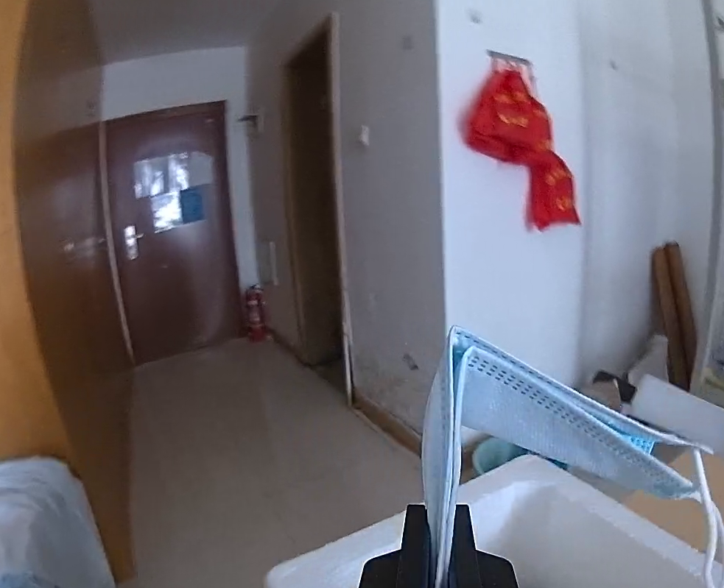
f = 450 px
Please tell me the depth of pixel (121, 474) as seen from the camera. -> About 170.4 cm
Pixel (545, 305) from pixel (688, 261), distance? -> About 114.7 cm
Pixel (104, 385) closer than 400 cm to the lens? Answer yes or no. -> Yes
